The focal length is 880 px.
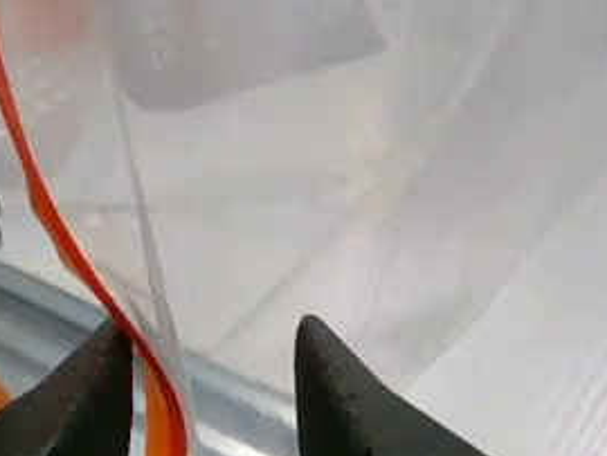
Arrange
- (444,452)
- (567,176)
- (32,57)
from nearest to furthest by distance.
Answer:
(444,452) → (567,176) → (32,57)

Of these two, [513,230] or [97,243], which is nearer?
[513,230]

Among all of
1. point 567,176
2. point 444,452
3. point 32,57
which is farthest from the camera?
point 32,57

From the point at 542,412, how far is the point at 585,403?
16 millimetres

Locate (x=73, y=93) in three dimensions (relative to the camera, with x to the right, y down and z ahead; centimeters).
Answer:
(-9.5, -5.6, 36.0)

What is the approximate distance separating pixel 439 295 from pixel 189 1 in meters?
0.15

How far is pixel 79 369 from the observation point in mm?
119

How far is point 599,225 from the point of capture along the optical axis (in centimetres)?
32.1

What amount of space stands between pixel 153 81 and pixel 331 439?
26.2cm

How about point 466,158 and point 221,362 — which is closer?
point 466,158

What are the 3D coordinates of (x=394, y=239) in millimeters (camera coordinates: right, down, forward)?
(34, 5, 339)

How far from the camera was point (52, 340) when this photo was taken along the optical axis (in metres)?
0.39

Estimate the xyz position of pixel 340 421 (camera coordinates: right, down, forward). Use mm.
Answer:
(4, 23, 105)

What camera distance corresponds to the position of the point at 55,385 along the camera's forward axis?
112 mm

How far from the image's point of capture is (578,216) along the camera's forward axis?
1.055 ft

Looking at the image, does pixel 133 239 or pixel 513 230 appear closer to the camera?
pixel 513 230

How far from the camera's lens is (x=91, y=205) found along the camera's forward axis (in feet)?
1.21

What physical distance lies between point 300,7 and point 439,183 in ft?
0.27

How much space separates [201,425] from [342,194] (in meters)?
0.12

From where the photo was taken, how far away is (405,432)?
99 mm

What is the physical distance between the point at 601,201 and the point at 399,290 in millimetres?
78

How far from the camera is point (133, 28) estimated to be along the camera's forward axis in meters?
0.35

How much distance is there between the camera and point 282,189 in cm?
34.7
